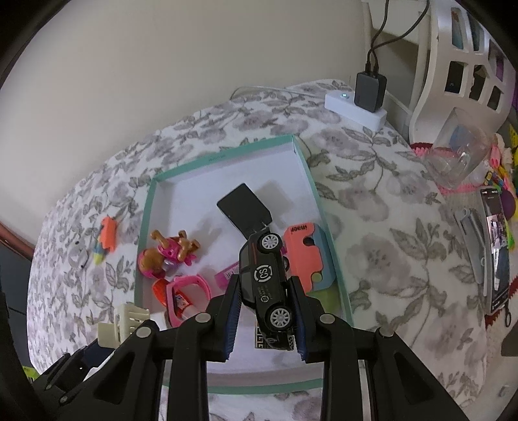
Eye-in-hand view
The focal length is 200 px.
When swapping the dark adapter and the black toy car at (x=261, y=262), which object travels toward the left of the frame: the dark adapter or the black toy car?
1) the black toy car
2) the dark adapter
2)
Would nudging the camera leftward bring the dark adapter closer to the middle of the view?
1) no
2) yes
1)
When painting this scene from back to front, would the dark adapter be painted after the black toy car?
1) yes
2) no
2)
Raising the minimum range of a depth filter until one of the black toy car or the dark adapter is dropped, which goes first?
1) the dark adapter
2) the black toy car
2)
